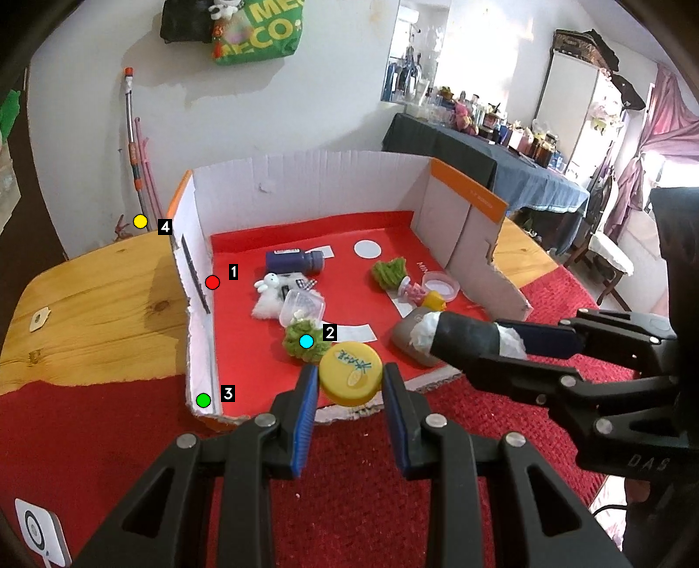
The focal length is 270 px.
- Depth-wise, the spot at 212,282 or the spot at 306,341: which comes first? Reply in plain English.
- Of the spot at 212,282 and the spot at 306,341, the one in front from the camera's view is the spot at 306,341.
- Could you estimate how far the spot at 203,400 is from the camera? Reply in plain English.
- The camera sees the spot at 203,400 at a depth of 13.9 cm.
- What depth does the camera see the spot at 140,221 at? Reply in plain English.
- The estimated depth of the spot at 140,221 from the camera is 94.6 cm.
